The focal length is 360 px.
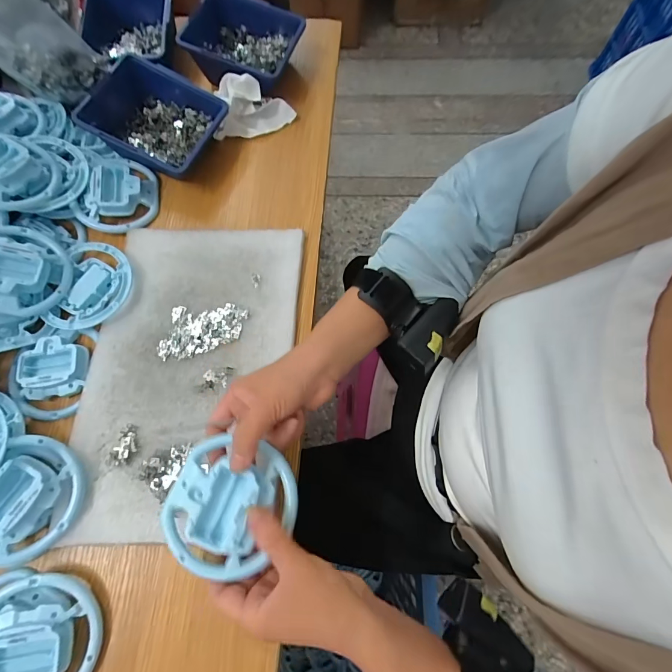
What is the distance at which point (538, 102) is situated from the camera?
1.391 metres

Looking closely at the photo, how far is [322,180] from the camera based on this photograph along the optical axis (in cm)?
48.4

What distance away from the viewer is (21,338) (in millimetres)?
383

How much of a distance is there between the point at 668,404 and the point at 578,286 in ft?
0.227

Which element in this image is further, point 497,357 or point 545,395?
point 497,357

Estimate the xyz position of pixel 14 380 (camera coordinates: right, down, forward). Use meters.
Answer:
(-0.330, 0.046, 0.375)

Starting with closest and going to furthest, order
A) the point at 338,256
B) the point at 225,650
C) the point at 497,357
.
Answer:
the point at 497,357 → the point at 225,650 → the point at 338,256

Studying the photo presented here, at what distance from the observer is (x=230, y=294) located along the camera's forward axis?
1.344 ft

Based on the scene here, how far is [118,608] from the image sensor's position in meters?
0.324

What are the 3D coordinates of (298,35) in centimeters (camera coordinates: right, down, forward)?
(-5.0, -40.4, 49.0)

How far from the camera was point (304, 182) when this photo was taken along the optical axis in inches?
18.82

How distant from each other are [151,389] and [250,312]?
12.8 cm

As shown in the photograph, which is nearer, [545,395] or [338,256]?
[545,395]

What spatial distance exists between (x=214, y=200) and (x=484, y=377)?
39.0 centimetres

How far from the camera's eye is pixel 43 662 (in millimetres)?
293

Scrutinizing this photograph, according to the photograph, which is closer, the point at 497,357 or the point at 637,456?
the point at 637,456

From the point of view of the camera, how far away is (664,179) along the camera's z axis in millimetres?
163

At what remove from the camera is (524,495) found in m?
0.212

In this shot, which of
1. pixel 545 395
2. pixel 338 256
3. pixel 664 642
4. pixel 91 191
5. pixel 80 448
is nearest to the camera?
pixel 664 642

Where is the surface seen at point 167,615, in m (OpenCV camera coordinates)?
(-0.151, 0.249, 0.326)

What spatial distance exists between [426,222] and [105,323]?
350 millimetres

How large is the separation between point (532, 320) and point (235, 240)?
1.095 feet

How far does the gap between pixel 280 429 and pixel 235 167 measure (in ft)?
1.182
